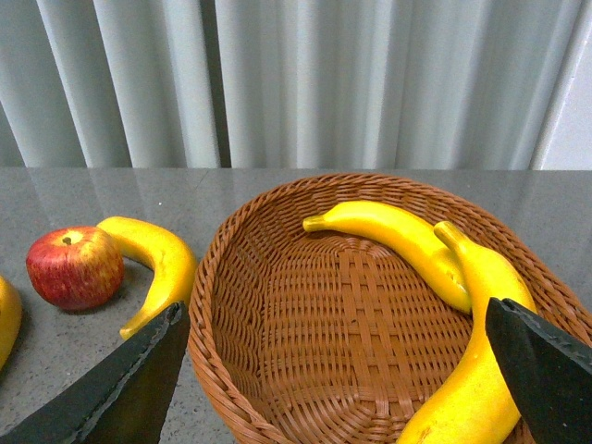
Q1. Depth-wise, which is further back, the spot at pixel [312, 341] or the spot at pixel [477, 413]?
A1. The spot at pixel [312, 341]

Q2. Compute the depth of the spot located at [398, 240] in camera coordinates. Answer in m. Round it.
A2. Approximately 0.36 m

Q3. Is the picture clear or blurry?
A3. The picture is clear, with the main objects in sharp focus.

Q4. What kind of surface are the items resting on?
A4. They rest on a flat, speckled grey surface.

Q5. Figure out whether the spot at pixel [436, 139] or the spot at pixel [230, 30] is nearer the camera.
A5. The spot at pixel [230, 30]

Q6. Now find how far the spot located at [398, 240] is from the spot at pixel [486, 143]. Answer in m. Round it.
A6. Approximately 0.39 m

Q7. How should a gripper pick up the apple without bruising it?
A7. Close gently around its widest part and lift without squeezing hard.

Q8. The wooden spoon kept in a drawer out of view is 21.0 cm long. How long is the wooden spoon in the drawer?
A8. 21.0 cm

